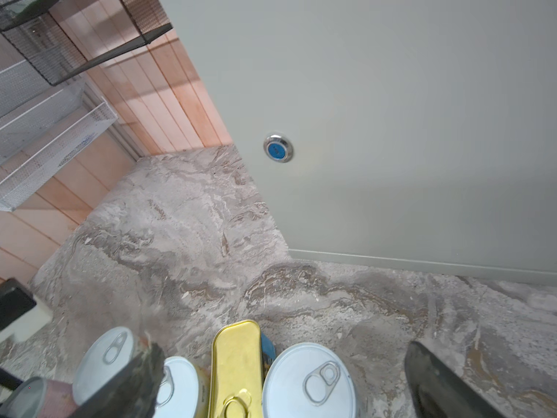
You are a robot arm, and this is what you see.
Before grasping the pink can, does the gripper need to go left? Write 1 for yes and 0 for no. 1
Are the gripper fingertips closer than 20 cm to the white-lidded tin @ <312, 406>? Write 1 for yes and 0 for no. 1
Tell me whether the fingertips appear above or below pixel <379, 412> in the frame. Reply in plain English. The fingertips appear above pixel <379, 412> in the frame.
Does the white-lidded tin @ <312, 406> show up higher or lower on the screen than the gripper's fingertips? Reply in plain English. The white-lidded tin @ <312, 406> is lower in the picture.
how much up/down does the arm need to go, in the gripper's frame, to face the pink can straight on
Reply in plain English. Estimate: 17.2 cm down.
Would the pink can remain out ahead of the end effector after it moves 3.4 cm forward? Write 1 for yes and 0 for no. 1
